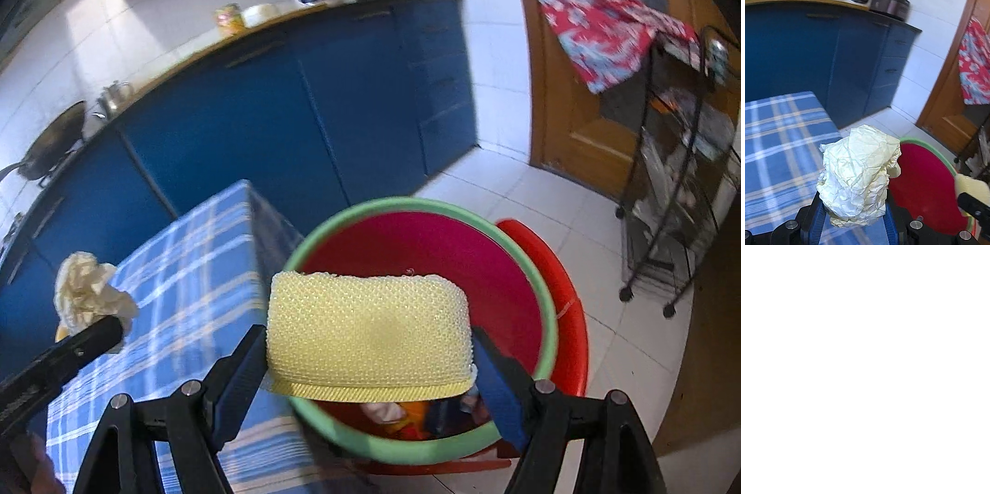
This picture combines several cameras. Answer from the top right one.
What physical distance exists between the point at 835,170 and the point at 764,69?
57.6 centimetres

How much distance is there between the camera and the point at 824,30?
595mm

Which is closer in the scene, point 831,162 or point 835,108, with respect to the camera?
point 831,162

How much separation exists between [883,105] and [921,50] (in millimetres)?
581

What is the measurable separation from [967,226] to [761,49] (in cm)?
74.0

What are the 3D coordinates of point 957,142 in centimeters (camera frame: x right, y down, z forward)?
(75.4, 13.5, 123.8)

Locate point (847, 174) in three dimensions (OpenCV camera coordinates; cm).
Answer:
(-1.0, 2.7, 8.4)

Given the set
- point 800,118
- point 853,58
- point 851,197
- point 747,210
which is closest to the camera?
point 851,197

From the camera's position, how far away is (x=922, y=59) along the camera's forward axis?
1220mm

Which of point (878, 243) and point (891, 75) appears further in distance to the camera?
point (891, 75)

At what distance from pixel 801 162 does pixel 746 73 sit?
44.0cm

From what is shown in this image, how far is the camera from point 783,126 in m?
0.278

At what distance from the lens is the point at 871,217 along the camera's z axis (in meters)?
0.089

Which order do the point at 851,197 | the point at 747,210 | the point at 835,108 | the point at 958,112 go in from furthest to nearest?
1. the point at 958,112
2. the point at 835,108
3. the point at 747,210
4. the point at 851,197

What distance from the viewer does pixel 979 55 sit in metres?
0.878

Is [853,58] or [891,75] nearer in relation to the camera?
[853,58]

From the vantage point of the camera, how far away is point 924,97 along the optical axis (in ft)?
4.367

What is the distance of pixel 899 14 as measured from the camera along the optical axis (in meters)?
1.041

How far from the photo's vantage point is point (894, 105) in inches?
60.81

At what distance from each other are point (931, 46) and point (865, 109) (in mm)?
726

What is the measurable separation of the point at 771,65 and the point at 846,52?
37.9 centimetres

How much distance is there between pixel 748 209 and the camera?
14.7 centimetres

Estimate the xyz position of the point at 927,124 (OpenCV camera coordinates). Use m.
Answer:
(0.517, 0.008, 1.389)
